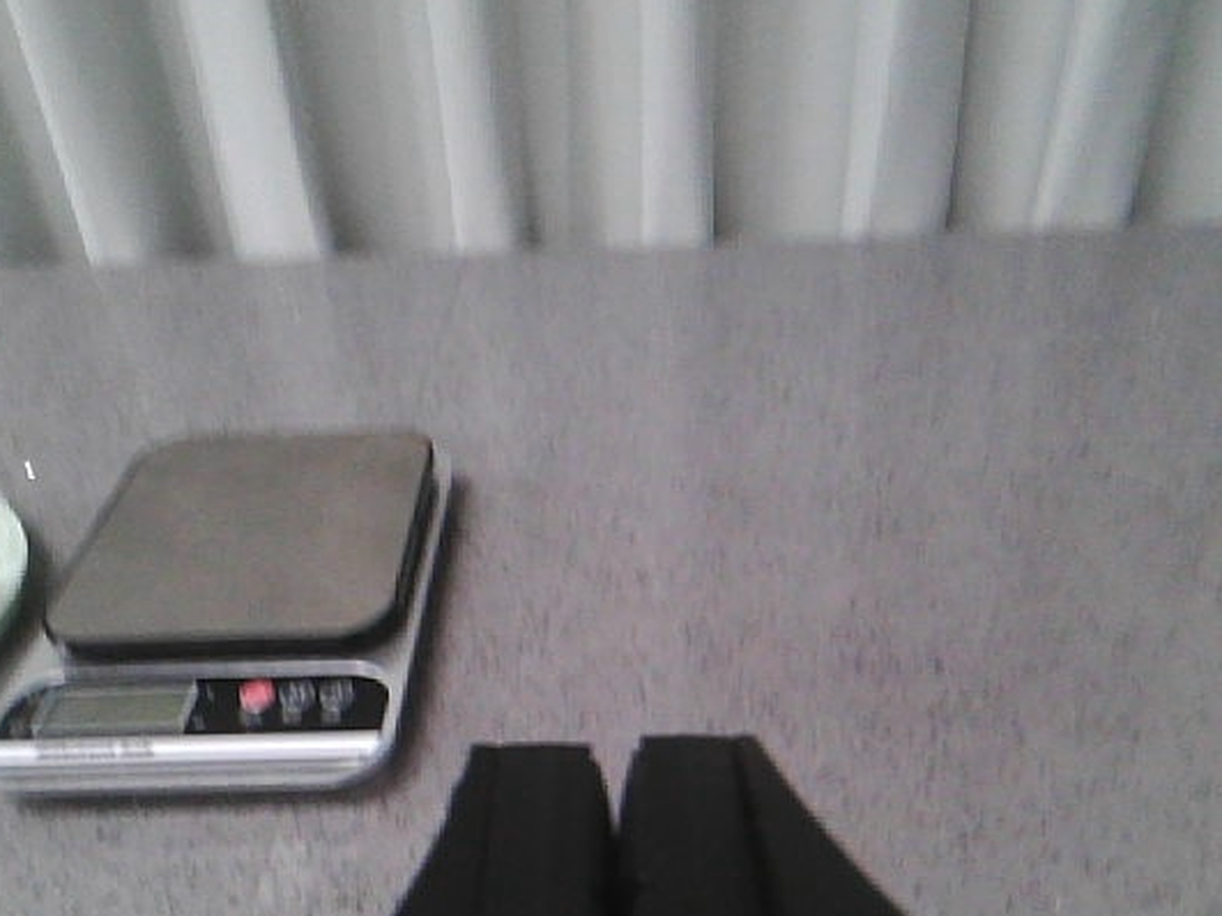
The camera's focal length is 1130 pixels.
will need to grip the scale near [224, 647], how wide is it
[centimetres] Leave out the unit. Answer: 14.2
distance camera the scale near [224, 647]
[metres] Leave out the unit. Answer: 0.424
